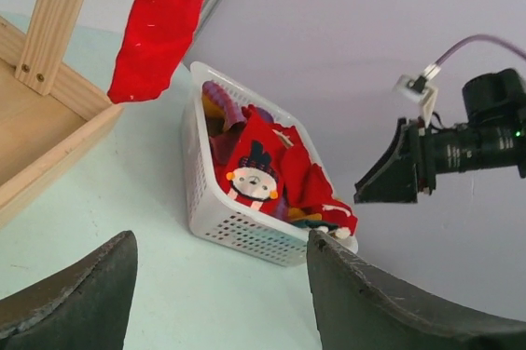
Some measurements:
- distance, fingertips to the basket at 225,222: 358 mm
